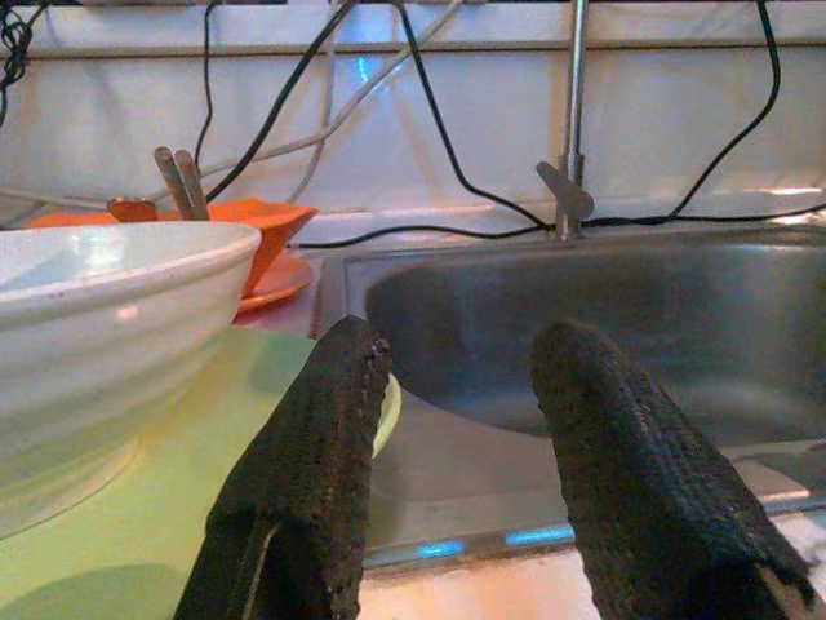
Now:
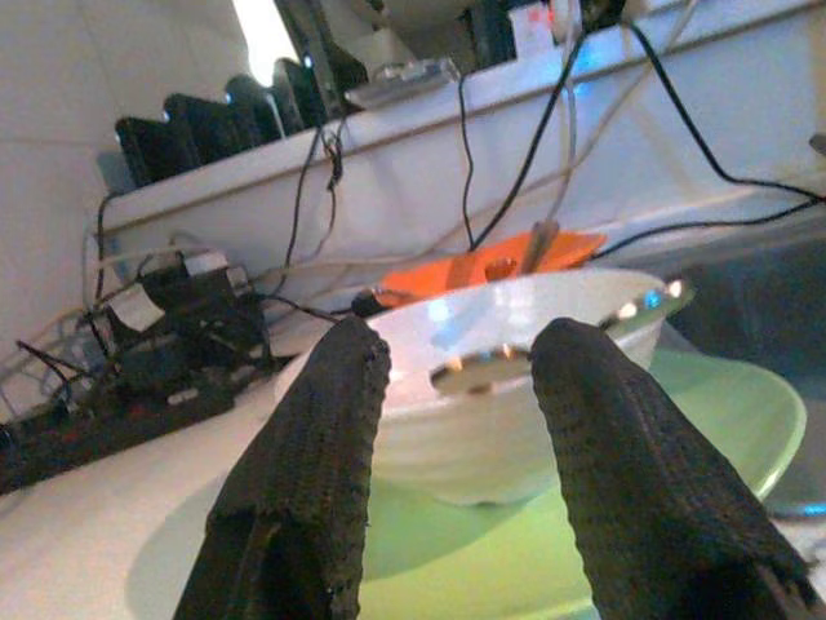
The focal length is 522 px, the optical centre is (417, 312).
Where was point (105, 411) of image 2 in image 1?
out of view
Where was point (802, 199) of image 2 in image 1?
[530, 223]
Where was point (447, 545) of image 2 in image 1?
out of view
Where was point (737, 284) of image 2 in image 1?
[462, 292]
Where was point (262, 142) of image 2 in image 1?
out of view
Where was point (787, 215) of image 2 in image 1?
[517, 235]
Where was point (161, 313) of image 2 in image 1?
out of view
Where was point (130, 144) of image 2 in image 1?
out of view
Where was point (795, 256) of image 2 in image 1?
[514, 272]
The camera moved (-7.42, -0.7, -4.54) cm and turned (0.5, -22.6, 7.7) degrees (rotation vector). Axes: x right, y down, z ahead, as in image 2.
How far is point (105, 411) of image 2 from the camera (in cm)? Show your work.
Same point in image 1: out of view, so can't triangulate
Depth: about 43.9 cm
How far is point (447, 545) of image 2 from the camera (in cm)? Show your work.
Same point in image 1: out of view, so can't triangulate
Depth: about 18.1 cm
